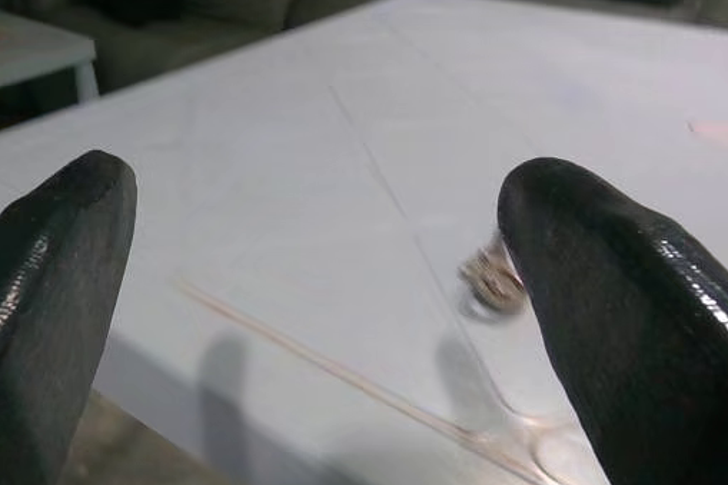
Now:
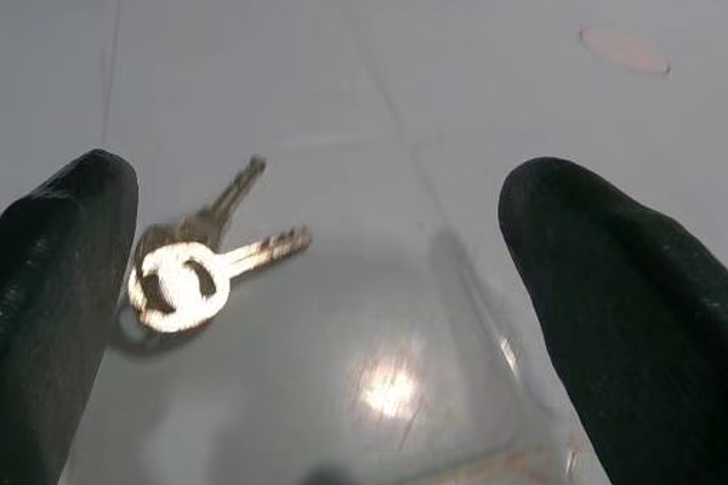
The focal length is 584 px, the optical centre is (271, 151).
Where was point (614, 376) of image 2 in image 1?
on the gripper
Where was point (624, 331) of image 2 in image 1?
on the gripper
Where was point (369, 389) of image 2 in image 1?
hidden
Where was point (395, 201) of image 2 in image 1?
hidden
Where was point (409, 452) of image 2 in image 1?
hidden
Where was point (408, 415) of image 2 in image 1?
hidden
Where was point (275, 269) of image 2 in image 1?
hidden
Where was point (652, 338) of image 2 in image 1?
on the gripper
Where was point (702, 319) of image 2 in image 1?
on the gripper
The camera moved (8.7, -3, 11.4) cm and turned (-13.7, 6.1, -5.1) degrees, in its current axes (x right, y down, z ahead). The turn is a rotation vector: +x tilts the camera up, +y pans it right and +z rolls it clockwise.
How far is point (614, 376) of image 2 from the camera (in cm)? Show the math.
Same point in image 1: it moves with the camera, so can't triangulate
Depth ≈ 7.2 cm
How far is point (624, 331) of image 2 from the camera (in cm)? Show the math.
Same point in image 1: it moves with the camera, so can't triangulate
Depth ≈ 7.0 cm
